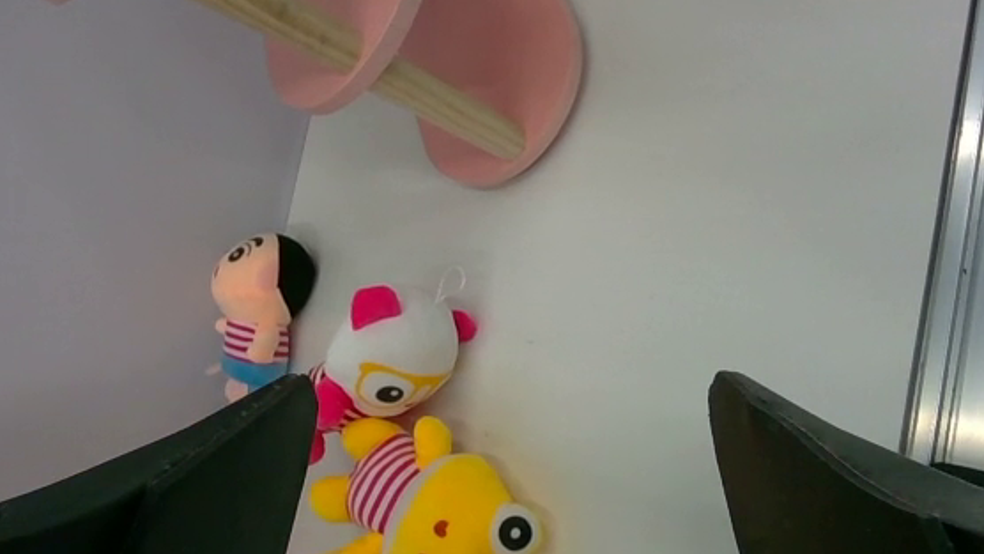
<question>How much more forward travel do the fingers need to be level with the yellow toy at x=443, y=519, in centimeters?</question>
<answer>11.4 centimeters.</answer>
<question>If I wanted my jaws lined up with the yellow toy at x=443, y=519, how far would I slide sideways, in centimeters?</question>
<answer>Left 4.5 centimeters.</answer>
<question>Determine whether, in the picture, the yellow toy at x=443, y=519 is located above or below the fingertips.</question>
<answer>Below.</answer>
